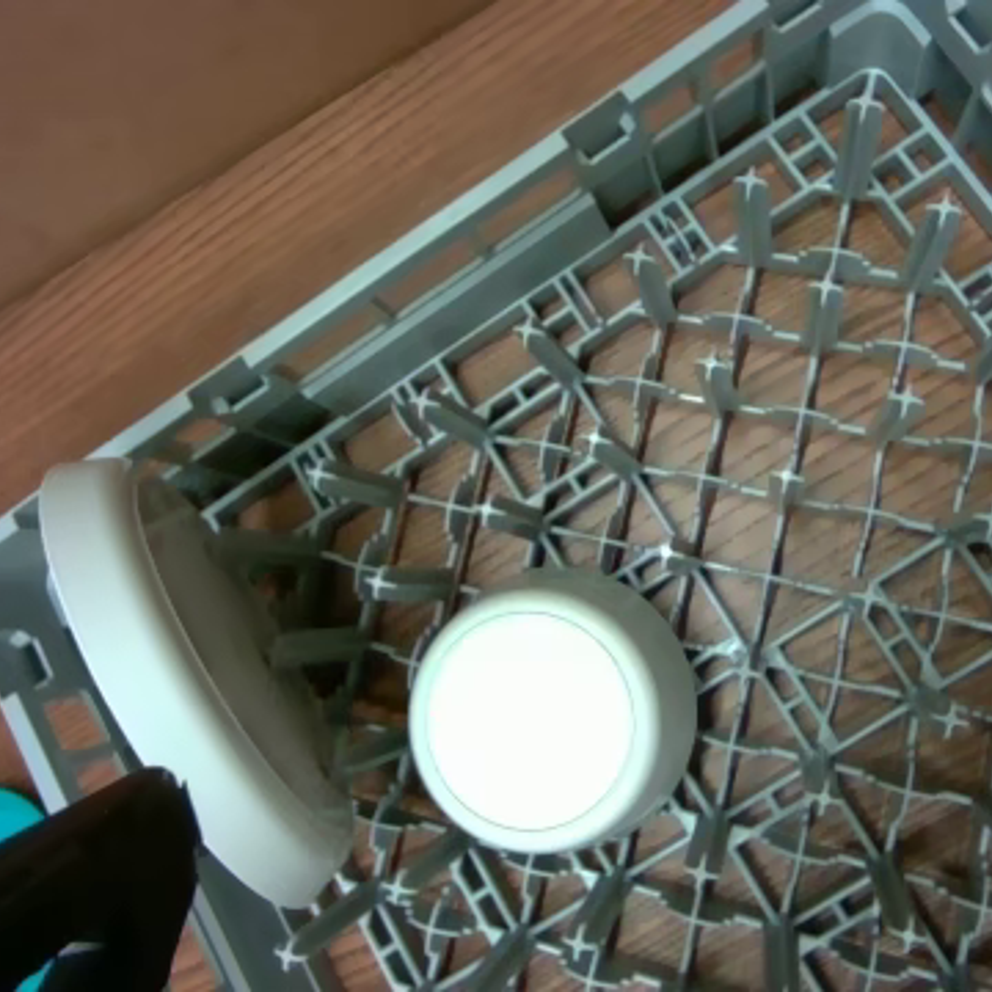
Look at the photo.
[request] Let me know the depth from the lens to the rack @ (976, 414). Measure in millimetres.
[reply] About 406 millimetres.
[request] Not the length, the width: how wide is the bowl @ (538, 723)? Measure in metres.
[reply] About 0.114 metres.
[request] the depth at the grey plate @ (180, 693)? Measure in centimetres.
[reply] About 25.8 centimetres.
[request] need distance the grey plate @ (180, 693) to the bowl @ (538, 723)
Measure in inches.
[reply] About 5.1 inches.
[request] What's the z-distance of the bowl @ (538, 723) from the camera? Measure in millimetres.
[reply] About 337 millimetres.
